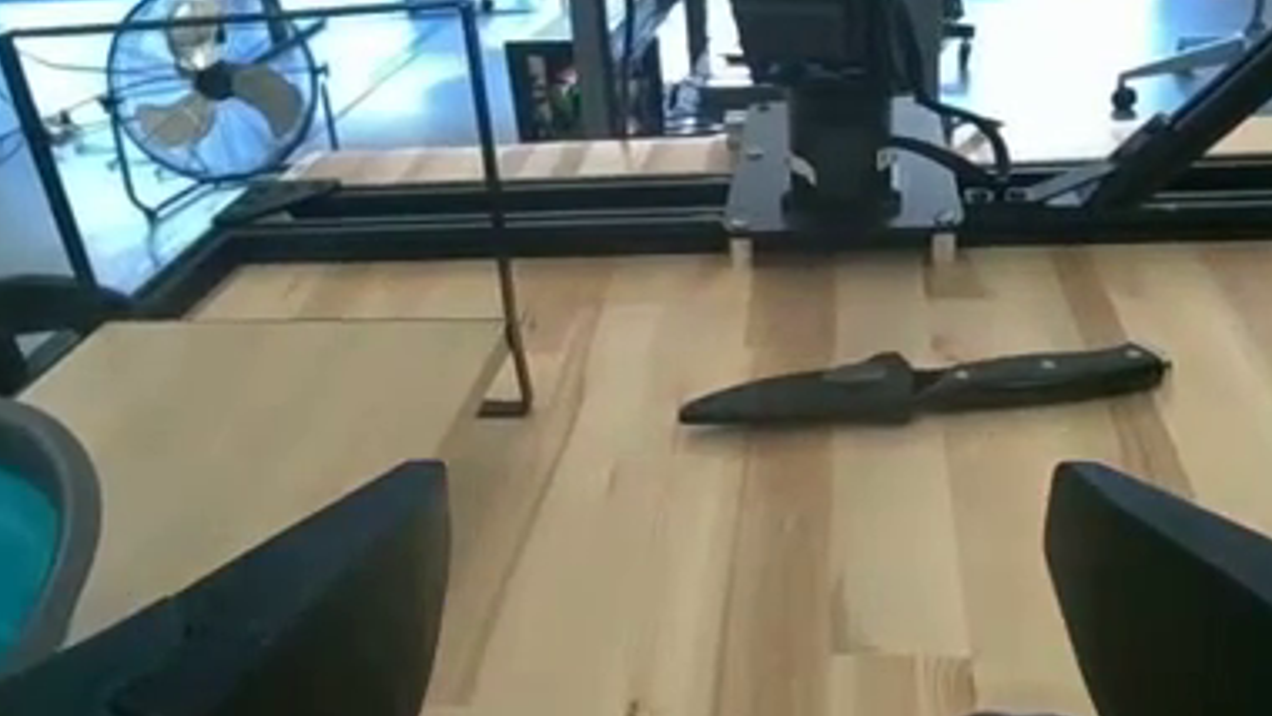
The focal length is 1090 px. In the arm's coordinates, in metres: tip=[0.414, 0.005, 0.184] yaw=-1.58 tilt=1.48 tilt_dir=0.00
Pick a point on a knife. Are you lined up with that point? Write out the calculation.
Knife: pixel (868, 393)
Going straight down, the gripper lands: below the image
Error right in the image ≈ 0.057 m
Error up in the image ≈ 0.308 m
Image right, in the arm's axes = (cos(yaw), sin(yaw)) = (cos(-1.58), sin(-1.58)) = (-0.009, -1.000)
Image up, in the arm's axes = (-sin(yaw), cos(yaw)) = (1.000, -0.009)
Move = error right × image right + error up × image up = 0.057 × (-0.009, -1.000) + 0.308 × (1.000, -0.009) = (0.307, -0.060) m
New position = tip + move = (0.414, 0.005) + (0.307, -0.060) = (0.721, -0.055) m
Length of the move = √(0.307² + (-0.060)²) = 0.313 m
Lined up (within 0.02 m)? 0.313 ≥ 0.02, so no
